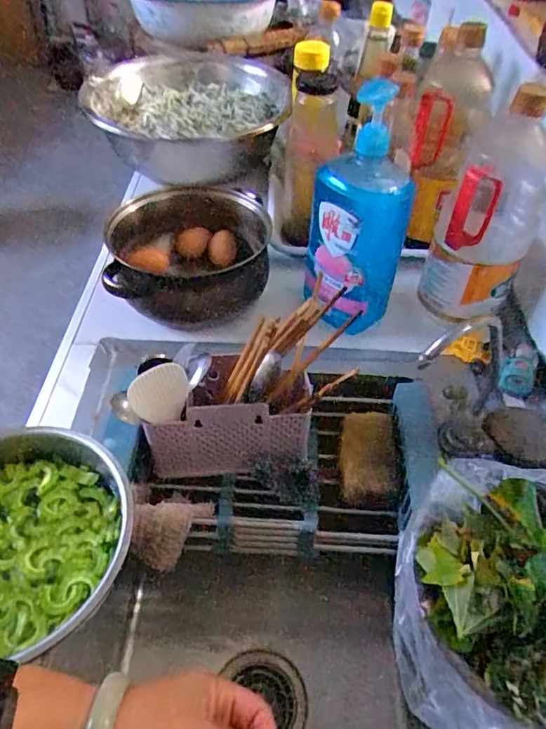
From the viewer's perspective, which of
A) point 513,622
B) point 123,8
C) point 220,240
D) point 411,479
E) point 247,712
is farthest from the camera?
point 123,8

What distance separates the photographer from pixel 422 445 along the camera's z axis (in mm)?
603

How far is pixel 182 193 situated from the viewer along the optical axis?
0.747m

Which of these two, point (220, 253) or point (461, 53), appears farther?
point (220, 253)

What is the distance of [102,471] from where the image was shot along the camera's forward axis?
497 millimetres

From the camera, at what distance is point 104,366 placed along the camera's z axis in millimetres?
650

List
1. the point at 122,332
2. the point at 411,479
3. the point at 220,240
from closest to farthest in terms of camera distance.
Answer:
the point at 411,479
the point at 122,332
the point at 220,240

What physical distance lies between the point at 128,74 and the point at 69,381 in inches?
25.78

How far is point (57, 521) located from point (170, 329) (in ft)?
0.982

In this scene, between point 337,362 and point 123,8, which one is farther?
point 123,8

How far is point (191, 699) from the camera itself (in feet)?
1.098

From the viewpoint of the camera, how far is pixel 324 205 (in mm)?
601

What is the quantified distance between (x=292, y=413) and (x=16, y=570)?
291 millimetres

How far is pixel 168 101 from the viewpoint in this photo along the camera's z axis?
1.044 meters

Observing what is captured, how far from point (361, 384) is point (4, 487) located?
410 mm

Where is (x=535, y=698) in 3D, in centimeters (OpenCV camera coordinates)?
(19.3, 24.5, 38.7)

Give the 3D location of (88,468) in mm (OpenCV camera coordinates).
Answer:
(-177, 100, 507)

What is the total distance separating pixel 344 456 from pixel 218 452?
0.504 ft

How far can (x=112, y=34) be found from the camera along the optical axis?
4.144ft

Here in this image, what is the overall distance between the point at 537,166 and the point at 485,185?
0.200 ft

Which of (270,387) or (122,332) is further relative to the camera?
(122,332)

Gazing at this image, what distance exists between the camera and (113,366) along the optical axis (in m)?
0.646

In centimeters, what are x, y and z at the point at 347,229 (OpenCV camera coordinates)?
(8.4, -15.2, 59.0)
